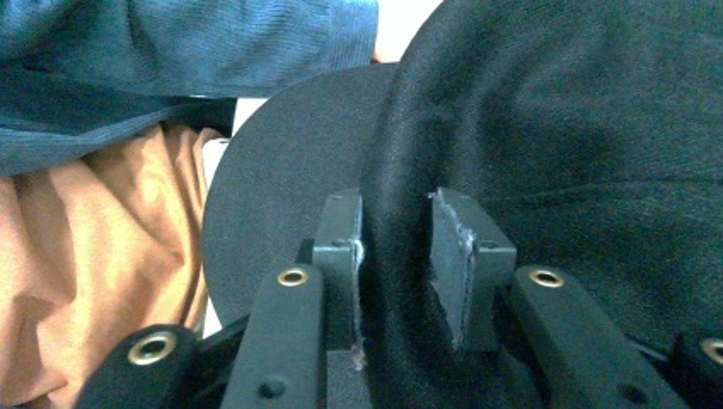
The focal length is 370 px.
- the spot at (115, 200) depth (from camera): 32.9 centimeters
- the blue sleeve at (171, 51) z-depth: 31.3 centimeters
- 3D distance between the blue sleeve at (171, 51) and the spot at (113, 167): 13.0 centimeters
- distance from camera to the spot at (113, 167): 35.6 centimeters
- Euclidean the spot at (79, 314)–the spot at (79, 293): 1.7 centimeters
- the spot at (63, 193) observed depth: 31.7 centimeters
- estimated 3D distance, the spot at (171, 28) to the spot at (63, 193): 17.0 centimeters
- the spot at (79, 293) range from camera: 30.5 centimeters
